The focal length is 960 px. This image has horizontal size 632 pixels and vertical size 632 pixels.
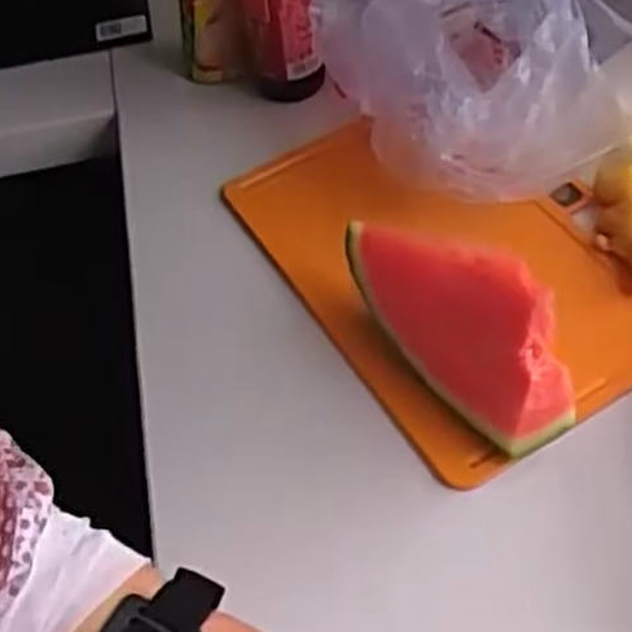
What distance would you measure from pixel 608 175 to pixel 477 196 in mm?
105

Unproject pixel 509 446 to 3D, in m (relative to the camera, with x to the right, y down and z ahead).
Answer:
(0.118, 0.079, 0.591)

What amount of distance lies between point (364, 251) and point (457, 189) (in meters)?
0.100

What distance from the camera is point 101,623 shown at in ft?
1.174

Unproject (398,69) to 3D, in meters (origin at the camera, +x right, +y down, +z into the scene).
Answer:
(0.061, -0.183, 0.699)

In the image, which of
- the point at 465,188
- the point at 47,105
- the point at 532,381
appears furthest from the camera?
the point at 47,105

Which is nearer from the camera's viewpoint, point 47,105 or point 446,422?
point 446,422

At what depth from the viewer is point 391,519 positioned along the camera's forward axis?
0.615m

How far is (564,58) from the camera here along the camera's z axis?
629 mm

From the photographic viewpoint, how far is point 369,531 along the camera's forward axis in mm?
624

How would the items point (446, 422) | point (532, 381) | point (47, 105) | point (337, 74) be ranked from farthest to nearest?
point (47, 105)
point (337, 74)
point (446, 422)
point (532, 381)

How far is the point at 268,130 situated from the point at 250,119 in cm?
2.7

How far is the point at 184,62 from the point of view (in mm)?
841

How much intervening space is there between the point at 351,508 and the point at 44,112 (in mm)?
448

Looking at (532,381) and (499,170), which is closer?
(532,381)

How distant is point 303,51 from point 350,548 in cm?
39.1

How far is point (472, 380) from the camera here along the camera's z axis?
599 mm

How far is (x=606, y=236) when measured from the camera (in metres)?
0.689

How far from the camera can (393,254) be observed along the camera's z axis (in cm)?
61.9

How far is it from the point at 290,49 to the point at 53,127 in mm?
226

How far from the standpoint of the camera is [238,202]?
2.508 ft

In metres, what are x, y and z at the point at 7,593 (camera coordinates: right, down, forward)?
(-0.102, 0.091, 0.329)

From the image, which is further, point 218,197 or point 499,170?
point 218,197
